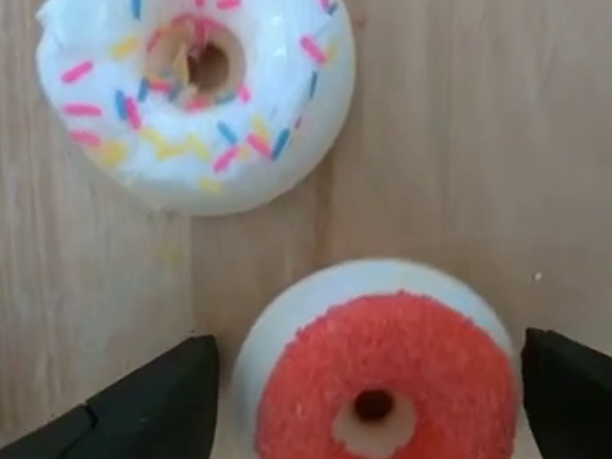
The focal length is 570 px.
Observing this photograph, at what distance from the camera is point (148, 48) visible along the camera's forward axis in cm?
9.1

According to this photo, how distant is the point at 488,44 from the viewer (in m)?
0.109

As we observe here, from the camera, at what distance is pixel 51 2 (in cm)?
8.9

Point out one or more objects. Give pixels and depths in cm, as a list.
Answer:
- red donut (386, 403): 9.3 cm
- white sprinkled donut (199, 63): 9.4 cm

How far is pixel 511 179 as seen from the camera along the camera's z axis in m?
0.111

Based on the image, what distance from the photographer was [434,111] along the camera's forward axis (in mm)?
110

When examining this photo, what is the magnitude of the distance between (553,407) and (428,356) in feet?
0.076

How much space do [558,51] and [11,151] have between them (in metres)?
0.106

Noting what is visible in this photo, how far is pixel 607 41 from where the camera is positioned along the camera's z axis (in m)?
0.110

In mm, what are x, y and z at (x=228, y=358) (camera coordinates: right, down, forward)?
(-15, 26, 112)

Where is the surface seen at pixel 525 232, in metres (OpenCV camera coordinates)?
(0.043, 0.001, 0.112)

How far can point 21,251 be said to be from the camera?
109mm

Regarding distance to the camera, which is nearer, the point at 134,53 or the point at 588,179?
the point at 134,53

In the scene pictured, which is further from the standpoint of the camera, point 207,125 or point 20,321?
point 20,321

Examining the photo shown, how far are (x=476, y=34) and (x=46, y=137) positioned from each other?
0.084 m

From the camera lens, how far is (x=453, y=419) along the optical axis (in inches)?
3.56
